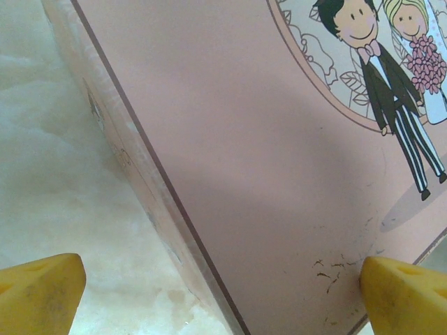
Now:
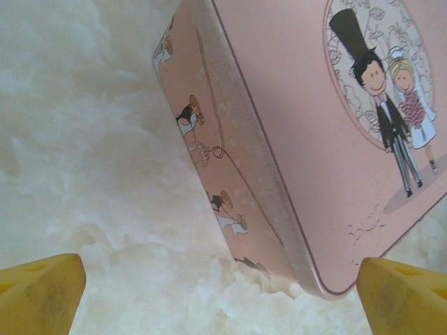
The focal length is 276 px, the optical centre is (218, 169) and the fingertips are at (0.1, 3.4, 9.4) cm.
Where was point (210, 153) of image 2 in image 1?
[123, 158]
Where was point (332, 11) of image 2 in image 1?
out of view
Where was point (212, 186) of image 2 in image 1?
[142, 201]
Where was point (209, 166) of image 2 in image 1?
[129, 175]
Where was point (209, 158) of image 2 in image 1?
[126, 165]
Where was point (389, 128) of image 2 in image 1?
[386, 96]
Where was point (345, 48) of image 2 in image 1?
out of view
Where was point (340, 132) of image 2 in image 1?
[296, 111]
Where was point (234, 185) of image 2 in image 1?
[152, 203]
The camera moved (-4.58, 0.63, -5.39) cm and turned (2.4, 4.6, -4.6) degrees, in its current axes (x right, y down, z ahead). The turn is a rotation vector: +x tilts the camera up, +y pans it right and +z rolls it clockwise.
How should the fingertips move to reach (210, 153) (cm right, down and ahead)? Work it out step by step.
Match in image 1: (123, 158)
Lens distortion: small
With the camera's turn undone = (123, 158) rotated by (-2.4, -4.6, 4.6) degrees = (98, 161)
Shift in x = 98 - 210 = -112 px
Pixels from centre = 98 - 218 = -120 px
Depth = (focal length * move right - pixels from centre * move ahead) / shift = (276 * (-4.58) - (-120) * (-5.39)) / (-112) = (-1264.08 - 646.8) / (-112) = -1910.88 / (-112) = 17.1 cm
Right of the camera = (x - centre x) * depth / focal length = (210 - 218) * 17.1 / 276 = -0.5 cm
Down from the camera = (y - centre y) * depth / focal length = (153 - 169) * 17.1 / 276 = -1.0 cm
From the fingertips = (right, down, depth) - fingertips = (-0.5, -1.0, 17.1) - (0.1, 3.4, 9.4) = (-0.6, -4.4, 7.7) cm
Is that point where the fingertips would close? no
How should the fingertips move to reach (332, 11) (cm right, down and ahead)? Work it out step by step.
Match in image 1: out of view, so can't triangulate
Estimated depth ~ 15.7 cm
Right of the camera = (x - centre x) * depth / focal length = (332 - 218) * 15.7 / 276 = 6.5 cm
Down from the camera = (y - centre y) * depth / focal length = (11 - 169) * 15.7 / 276 = -9.0 cm
From the fingertips = (right, down, depth) - fingertips = (6.5, -9.0, 15.7) - (0.1, 3.4, 9.4) = (6.4, -12.4, 6.3) cm
Is that point where the fingertips would close? no
